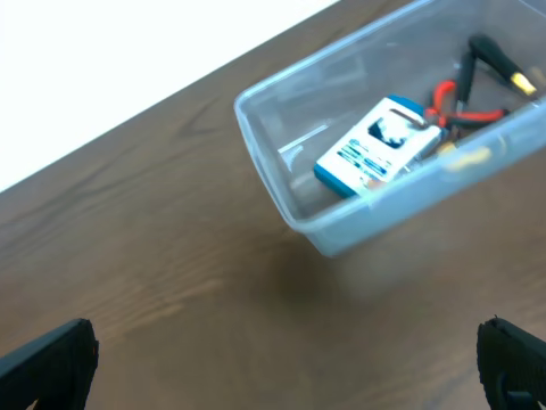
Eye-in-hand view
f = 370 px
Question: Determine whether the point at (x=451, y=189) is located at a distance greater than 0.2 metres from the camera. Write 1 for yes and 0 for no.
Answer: 1

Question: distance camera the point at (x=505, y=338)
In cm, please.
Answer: 8.1 centimetres

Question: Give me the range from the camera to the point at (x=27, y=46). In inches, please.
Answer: 19.4 inches

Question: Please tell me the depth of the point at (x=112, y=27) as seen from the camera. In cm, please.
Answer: 50.4 centimetres

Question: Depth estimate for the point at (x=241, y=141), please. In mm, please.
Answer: 511 millimetres

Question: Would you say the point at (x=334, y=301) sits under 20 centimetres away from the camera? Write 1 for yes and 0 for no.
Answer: 0

